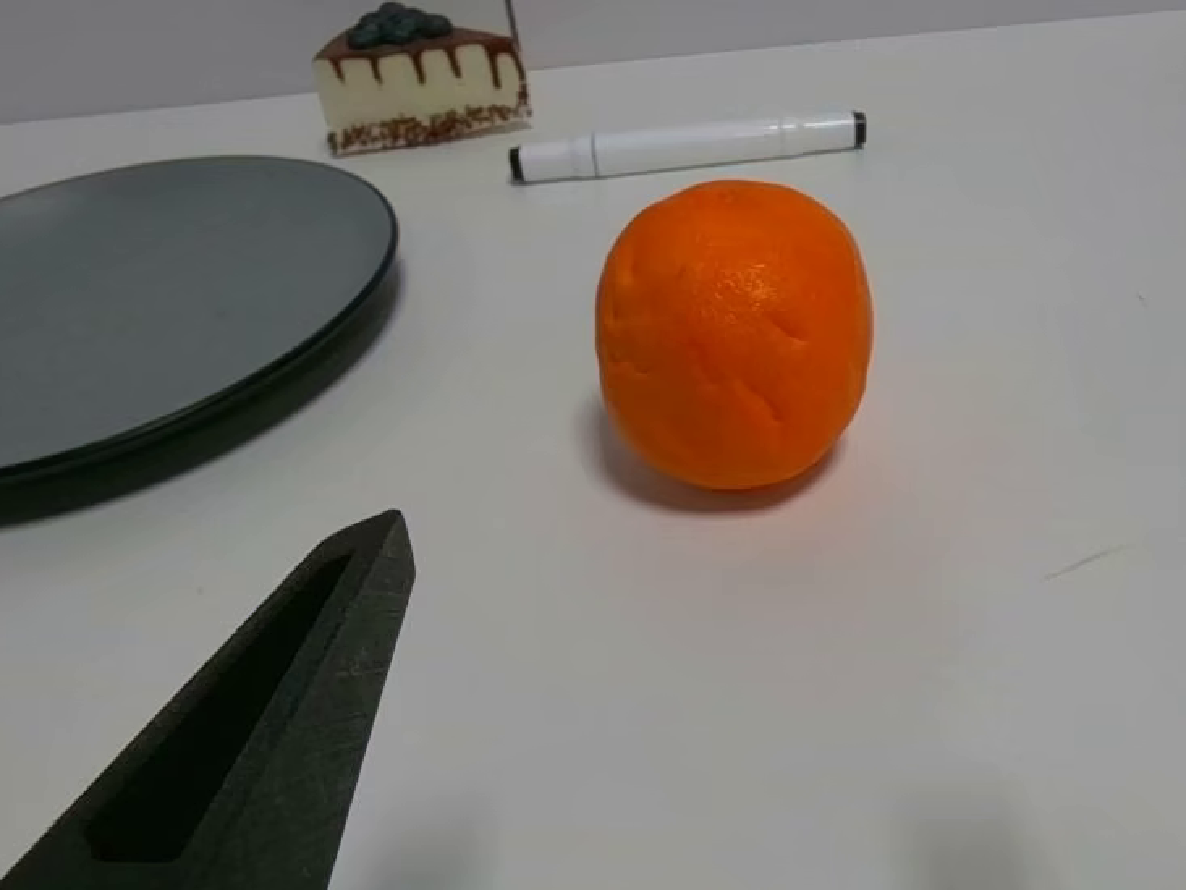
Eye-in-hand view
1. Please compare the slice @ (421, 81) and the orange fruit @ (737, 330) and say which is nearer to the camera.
The orange fruit
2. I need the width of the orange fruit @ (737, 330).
7.0 cm
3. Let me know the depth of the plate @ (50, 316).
39.1 cm
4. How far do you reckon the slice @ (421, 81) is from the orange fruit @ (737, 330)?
32.1 cm
